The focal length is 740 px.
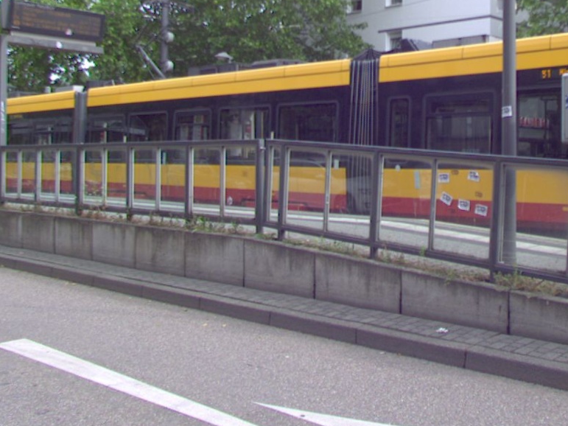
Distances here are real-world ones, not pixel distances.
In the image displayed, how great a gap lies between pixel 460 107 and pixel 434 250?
983 cm

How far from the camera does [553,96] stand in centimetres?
1316

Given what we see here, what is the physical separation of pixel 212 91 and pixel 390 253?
39.0ft

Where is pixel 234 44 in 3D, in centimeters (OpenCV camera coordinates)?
(-241, -808, 3626)

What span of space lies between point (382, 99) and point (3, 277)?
7.05 m

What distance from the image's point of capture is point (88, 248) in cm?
963

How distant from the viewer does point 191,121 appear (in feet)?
72.6

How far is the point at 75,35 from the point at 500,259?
905 cm

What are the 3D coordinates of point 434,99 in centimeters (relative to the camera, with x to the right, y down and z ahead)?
(263, -194, 1260)

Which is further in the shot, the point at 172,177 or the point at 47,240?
the point at 172,177

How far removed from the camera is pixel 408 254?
617cm

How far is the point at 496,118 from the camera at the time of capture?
1183cm

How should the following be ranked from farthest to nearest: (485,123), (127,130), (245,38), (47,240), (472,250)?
(245,38)
(127,130)
(485,123)
(47,240)
(472,250)

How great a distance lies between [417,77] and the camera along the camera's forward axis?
12.9m

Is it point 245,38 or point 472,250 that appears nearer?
point 472,250

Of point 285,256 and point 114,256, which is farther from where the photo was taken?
point 114,256

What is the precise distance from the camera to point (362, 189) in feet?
46.6

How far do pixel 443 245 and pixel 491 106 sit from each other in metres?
5.69

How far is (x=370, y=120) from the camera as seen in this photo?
1385 cm

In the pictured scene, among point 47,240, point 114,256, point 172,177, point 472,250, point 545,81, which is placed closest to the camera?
point 472,250

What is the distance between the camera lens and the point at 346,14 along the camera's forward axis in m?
45.3

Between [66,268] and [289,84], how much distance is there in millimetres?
7488

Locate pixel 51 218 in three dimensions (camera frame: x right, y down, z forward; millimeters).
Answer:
(-3074, 57, 10297)
